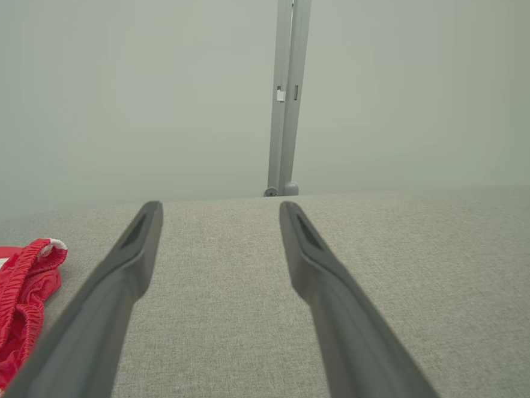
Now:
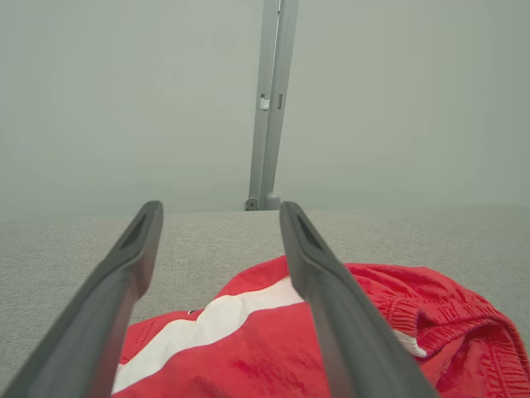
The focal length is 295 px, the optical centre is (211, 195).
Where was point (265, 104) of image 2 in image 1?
[281, 96]
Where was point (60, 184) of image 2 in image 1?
[90, 178]
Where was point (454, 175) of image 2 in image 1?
[472, 159]
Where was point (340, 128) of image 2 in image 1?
[356, 116]
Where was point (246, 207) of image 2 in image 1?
[266, 195]
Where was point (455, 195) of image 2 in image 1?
[475, 179]
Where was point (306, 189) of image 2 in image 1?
[323, 177]
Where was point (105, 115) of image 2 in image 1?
[131, 112]
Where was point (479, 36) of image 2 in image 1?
[493, 20]
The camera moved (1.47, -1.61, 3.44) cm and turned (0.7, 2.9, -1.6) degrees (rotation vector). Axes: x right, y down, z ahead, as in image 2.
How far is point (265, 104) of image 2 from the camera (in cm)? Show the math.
In image 1: (281, 96)
Lens distortion: small
With the camera's turn undone = (281, 96) rotated by (-0.7, -2.9, 1.6) degrees = (268, 103)
Disparity in x = 268 - 265 = 3 px, too small to triangulate
Estimated depth ≈ 67.7 cm
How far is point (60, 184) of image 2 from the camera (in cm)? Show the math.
In image 1: (90, 178)
Lens distortion: small
With the camera's turn undone = (90, 178) rotated by (-0.7, -2.9, 1.6) degrees = (73, 178)
Disparity in x = 73 - 60 = 13 px
Pixels from centre = 73 - 211 = -138 px
Depth = (focal length · move right - pixels from centre · move ahead) / disparity = (295 · 1.47 - (-138) · 3.44) / 13 = (433.65 - (-474.72)) / 13 = 908.37 / 13 = 69.9 cm
